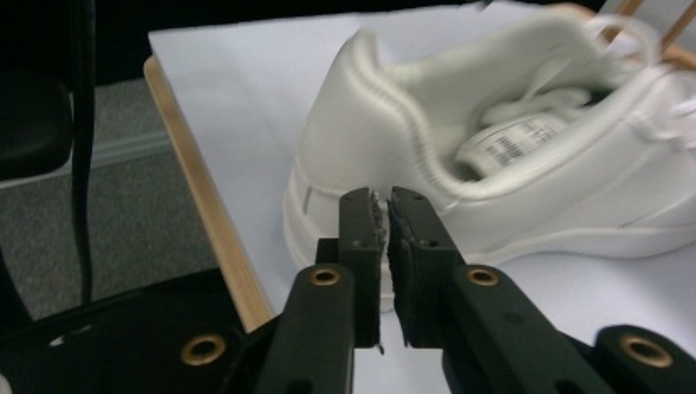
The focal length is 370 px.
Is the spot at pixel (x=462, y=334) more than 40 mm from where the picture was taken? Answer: yes
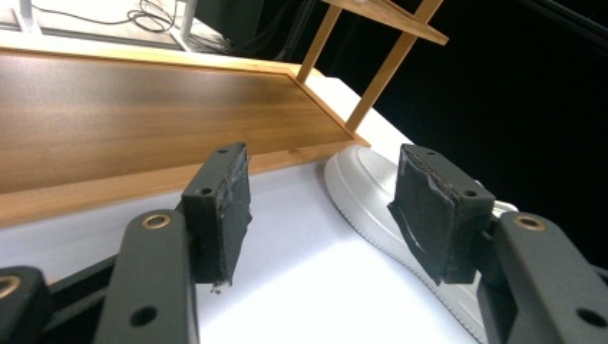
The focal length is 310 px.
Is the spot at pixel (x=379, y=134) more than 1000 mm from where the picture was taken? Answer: no
